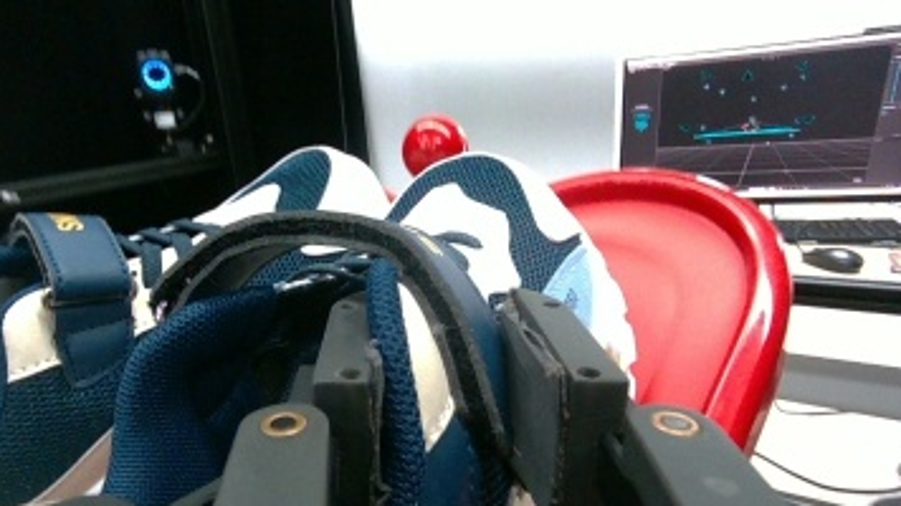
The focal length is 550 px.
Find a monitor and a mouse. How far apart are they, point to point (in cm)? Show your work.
Monitor: at (788, 120), depth ≈ 123.6 cm
Mouse: at (841, 259), depth ≈ 102.7 cm
Difference across the image ≈ 33.7 cm
Depth difference = 123.6 - 102.7 = 20.9 cm
Total distance = sqrt(difference across the image^2 + depth difference^2) = sqrt(33.7^2 + 20.9^2) = 39.7 cm
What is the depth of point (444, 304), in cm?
9.2
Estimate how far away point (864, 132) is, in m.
1.20
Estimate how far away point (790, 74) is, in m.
1.20
